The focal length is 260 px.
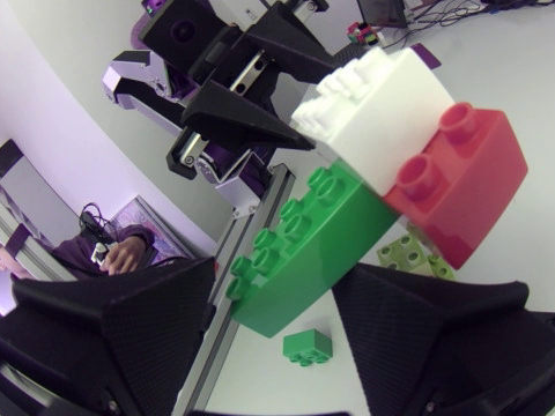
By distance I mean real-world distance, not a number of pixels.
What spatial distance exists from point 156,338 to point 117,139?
132.1cm

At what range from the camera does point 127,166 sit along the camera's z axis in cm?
117.4

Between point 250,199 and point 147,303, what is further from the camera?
point 250,199

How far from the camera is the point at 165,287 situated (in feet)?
0.239

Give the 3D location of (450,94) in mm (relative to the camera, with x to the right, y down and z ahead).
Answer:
(286, -183, 335)

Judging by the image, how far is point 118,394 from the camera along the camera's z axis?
0.154ft

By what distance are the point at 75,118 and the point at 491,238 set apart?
1571 millimetres

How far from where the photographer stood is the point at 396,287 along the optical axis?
6.9 centimetres

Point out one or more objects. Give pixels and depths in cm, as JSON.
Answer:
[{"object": "long green brick", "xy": [303, 250], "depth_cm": 7.9}]

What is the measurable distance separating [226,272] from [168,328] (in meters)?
0.265

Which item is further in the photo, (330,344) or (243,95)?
(330,344)

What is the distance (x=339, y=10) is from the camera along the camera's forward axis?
1.406 meters

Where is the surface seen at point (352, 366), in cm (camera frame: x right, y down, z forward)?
(6.1, 13.1, 18.2)

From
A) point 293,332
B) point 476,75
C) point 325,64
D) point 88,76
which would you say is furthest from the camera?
point 88,76

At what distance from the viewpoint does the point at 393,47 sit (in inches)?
26.67

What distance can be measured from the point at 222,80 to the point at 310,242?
0.424 feet

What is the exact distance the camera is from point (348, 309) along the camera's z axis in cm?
10.0

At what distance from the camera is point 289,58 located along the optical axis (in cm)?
12.5
